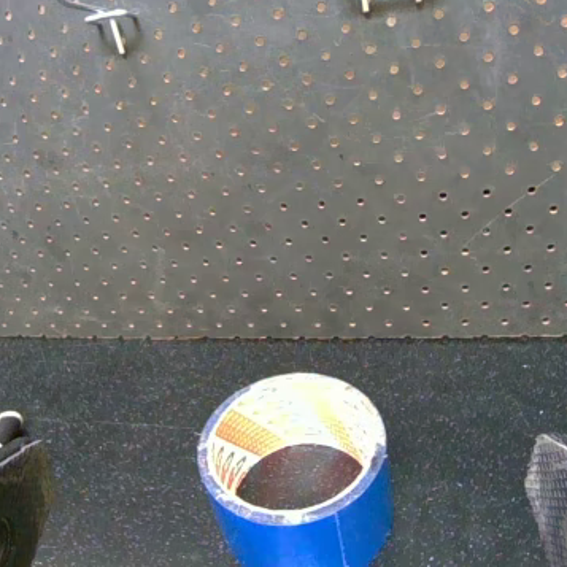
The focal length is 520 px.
| fingertip-to-tape roll seen at (296,472) distance (cm) | 20.2 |
